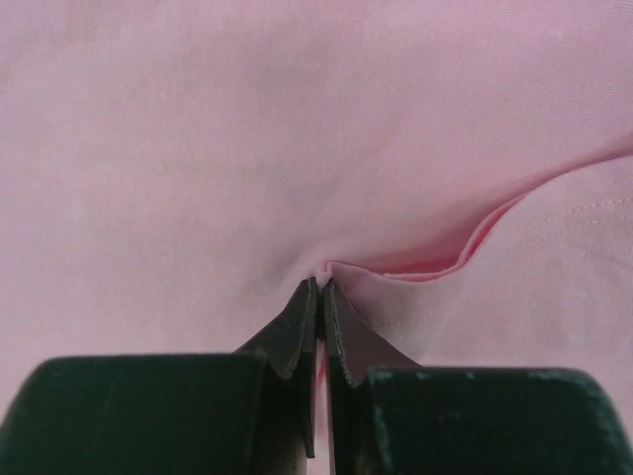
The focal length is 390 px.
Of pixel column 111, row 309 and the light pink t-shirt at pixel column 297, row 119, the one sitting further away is pixel column 111, row 309.
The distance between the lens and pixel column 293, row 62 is 12.9 centimeters.
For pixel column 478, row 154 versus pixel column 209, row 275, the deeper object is pixel column 209, row 275.
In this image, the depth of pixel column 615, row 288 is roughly 14.4 centimeters.
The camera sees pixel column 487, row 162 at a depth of 13.4 centimeters.
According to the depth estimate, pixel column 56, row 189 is 15.0 centimeters from the camera.
